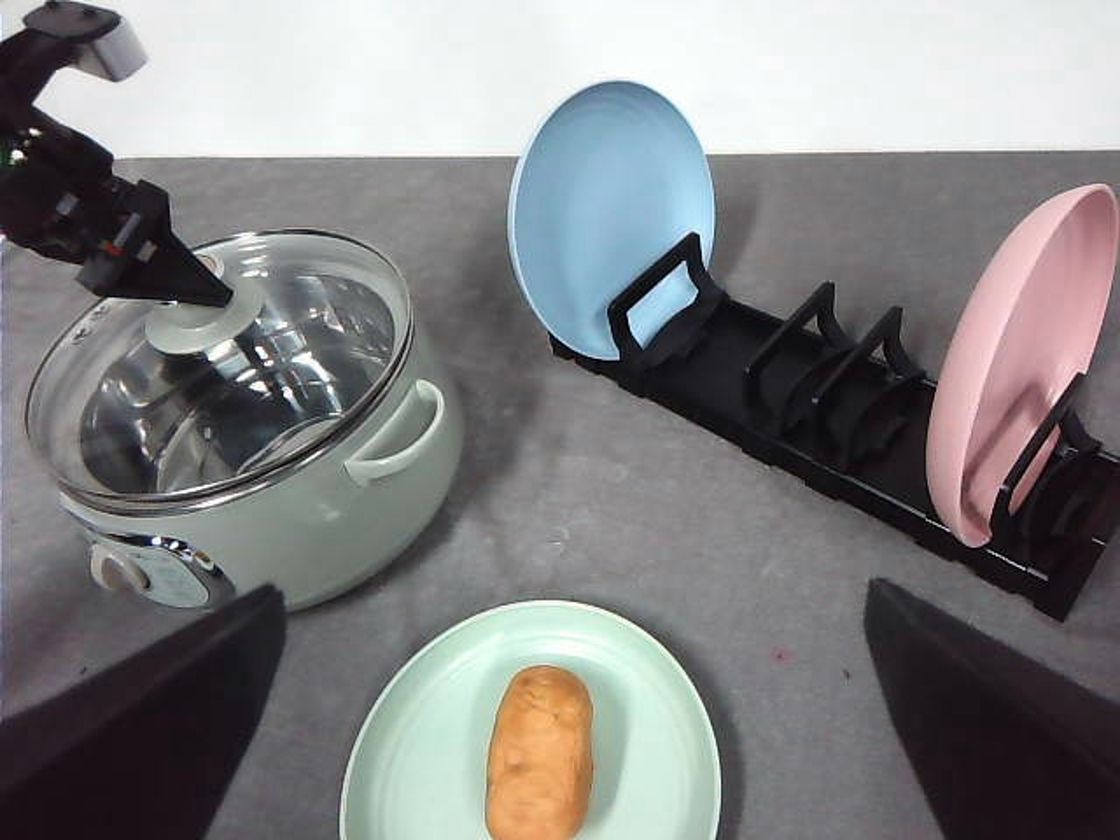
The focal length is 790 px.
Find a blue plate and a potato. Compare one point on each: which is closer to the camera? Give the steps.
Blue plate: pixel (606, 210), depth ≈ 60.4 cm
Potato: pixel (538, 749), depth ≈ 39.2 cm
Compare the depths: 39.2 < 60.4
Closer: potato
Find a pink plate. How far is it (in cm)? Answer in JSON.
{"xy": [1033, 357], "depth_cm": 49.0}
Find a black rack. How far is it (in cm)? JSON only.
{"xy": [825, 410], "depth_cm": 50.1}
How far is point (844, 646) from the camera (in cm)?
45.9
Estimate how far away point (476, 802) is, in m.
0.427
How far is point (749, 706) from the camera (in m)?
0.445
